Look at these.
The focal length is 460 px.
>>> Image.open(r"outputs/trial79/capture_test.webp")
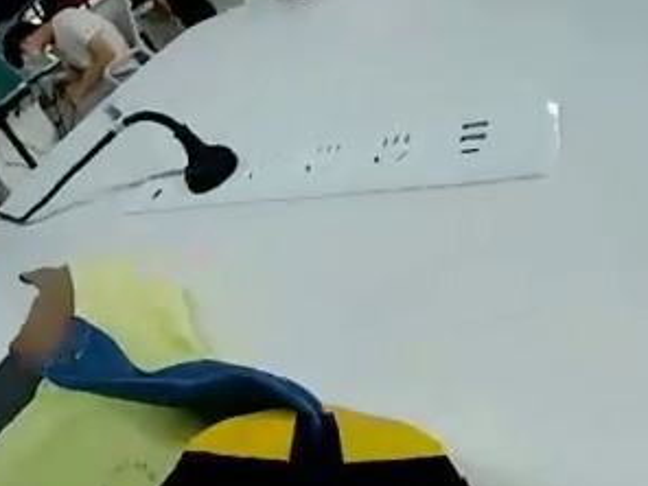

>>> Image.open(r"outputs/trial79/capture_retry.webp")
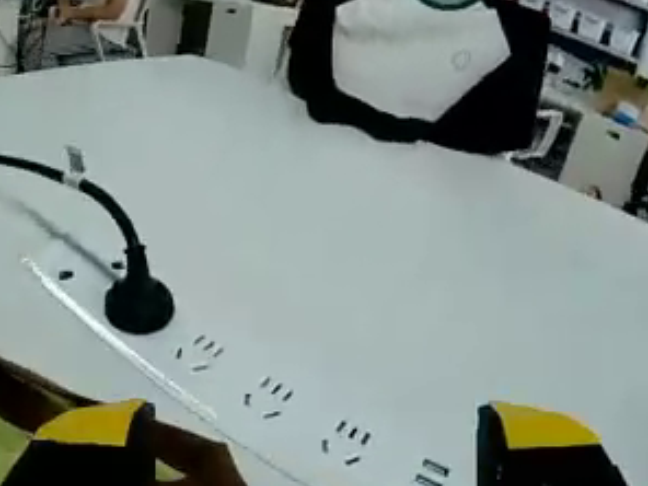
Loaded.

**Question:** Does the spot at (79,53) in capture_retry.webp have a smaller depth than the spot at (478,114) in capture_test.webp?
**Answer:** No.

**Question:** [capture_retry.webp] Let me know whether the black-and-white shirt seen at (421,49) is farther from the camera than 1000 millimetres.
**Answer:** No.

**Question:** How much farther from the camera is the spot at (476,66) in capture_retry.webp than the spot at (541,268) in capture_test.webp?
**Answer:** 559 millimetres.

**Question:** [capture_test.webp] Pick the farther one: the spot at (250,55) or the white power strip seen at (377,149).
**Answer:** The spot at (250,55).

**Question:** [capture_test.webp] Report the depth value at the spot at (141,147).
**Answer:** 425 millimetres.

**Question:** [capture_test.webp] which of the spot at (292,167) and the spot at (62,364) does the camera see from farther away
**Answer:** The spot at (292,167).

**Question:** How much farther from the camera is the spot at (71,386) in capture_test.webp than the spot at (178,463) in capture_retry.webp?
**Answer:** 38 millimetres.

